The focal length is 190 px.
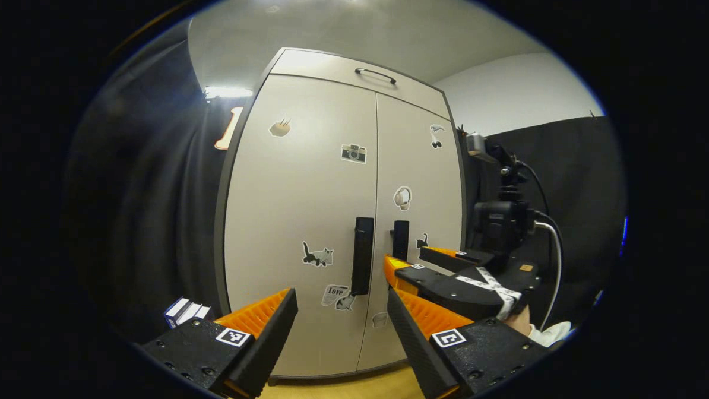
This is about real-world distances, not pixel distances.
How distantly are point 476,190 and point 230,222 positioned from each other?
4.167ft

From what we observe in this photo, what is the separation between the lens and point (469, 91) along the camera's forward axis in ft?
3.880

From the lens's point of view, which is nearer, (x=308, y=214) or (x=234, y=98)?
(x=308, y=214)

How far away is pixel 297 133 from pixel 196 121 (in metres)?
0.799

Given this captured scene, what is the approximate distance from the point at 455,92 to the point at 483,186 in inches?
41.03

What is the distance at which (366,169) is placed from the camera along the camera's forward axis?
33.7 centimetres

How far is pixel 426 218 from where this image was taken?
0.372 meters

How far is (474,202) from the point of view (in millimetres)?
1029

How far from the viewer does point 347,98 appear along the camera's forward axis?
34.9cm

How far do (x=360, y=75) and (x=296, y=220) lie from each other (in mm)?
409

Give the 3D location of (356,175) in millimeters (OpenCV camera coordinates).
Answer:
(4, -48, 329)

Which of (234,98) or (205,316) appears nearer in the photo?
(205,316)

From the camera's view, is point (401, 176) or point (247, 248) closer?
point (247, 248)

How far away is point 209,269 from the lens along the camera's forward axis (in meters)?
0.579

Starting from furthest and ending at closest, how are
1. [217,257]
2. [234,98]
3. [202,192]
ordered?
[234,98] → [202,192] → [217,257]

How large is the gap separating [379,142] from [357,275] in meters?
0.280

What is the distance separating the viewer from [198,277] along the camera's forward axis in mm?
545

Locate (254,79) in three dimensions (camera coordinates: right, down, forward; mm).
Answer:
(-765, -1097, 1057)

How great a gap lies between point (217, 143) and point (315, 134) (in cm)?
68.1

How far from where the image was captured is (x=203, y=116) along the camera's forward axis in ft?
2.133

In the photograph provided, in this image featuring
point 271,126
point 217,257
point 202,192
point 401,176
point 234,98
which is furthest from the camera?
point 234,98

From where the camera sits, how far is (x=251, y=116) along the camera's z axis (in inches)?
10.66

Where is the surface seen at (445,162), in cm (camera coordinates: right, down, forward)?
(22.0, -10.1, 41.6)
